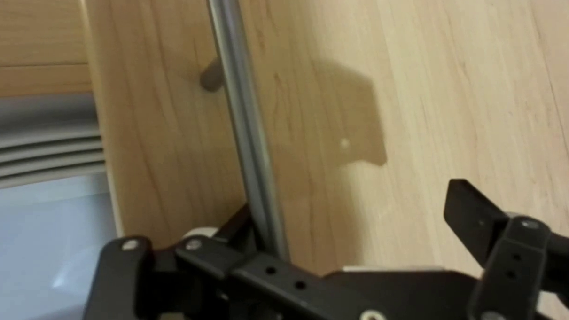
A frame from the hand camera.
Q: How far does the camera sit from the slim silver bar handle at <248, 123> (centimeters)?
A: The slim silver bar handle at <248, 123> sits about 13 cm away.
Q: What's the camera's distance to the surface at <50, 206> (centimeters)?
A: Approximately 39 cm.
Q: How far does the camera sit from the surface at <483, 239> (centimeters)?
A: Maybe 13 cm.
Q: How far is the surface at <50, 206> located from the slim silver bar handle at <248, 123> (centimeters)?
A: Approximately 37 cm.
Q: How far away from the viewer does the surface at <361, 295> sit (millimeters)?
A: 77 mm from the camera.
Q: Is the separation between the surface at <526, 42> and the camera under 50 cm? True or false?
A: true
